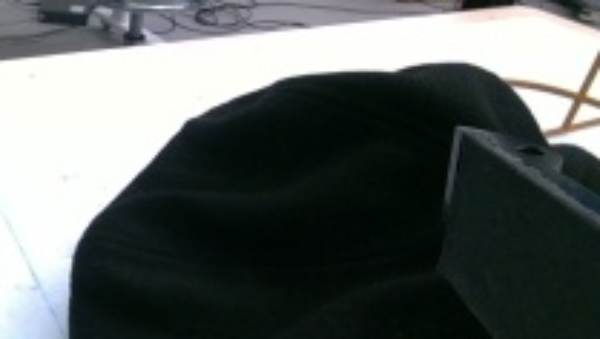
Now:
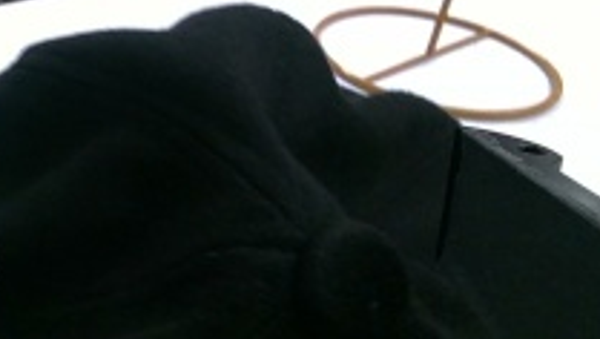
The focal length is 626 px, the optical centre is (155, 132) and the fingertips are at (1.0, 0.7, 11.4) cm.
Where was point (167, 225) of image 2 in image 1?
[420, 217]
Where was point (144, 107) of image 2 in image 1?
[405, 134]
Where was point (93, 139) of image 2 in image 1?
[361, 152]
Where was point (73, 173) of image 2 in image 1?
[345, 174]
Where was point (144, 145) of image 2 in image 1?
[404, 159]
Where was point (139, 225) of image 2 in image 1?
[397, 215]
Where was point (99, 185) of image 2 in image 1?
[367, 184]
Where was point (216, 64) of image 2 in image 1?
[465, 100]
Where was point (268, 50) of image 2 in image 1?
[491, 97]
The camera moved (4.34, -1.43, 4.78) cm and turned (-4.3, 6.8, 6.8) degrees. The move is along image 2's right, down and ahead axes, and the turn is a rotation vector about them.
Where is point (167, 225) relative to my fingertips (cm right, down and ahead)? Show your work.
In image 1: (420, 217)
Lens distortion: small
With the camera's turn undone = (420, 217) rotated by (4.3, -6.8, -6.8) degrees = (340, 141)
Disparity in x = 340 − 167 = 173 px
Pixels from centre = 340 − 155 = 185 px
Depth = (focal length × move right − pixels from centre × move ahead) ÷ disparity = (626 × 4.34 − 185 × 4.78) ÷ 173 = (2716.84 − 884.3) ÷ 173 = 1832.54 ÷ 173 = 10.6 cm
Right of the camera = (x − centre x) × depth ÷ focal length = (167 − 155) × 10.6 ÷ 626 = 0.2 cm
Down from the camera = (y − centre y) × depth ÷ focal length = (225 − 132) × 10.6 ÷ 626 = 1.6 cm
Offset = (right, down, depth) − fingertips = (0.2, 1.6, 10.6) − (1.0, 0.7, 11.4) = (-0.8, 0.9, -0.8) cm
Is that point where the fingertips would close? yes
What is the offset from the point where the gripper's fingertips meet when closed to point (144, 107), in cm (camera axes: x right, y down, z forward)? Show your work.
In image 1: (405, 134)
Lens distortion: small
With the camera's turn undone = (405, 134) rotated by (4.3, -6.8, -6.8) degrees = (319, 63)
Disparity in x = 319 − 144 = 175 px
Pixels from centre = 319 − 155 = 164 px
Depth = (focal length × move right − pixels from centre × move ahead) ÷ disparity = (626 × 4.34 − 164 × 4.78) ÷ 175 = (2716.84 − 783.92) ÷ 175 = 1932.92 ÷ 175 = 11.0 cm
Right of the camera = (x − centre x) × depth ÷ focal length = (144 − 155) × 11.0 ÷ 626 = -0.2 cm
Down from the camera = (y − centre y) × depth ÷ focal length = (107 − 132) × 11.0 ÷ 626 = -0.4 cm
Offset = (right, down, depth) − fingertips = (-0.2, -0.4, 11.0) − (1.0, 0.7, 11.4) = (-1.2, -1.1, -0.4) cm
Is that point where the fingertips would close? maybe
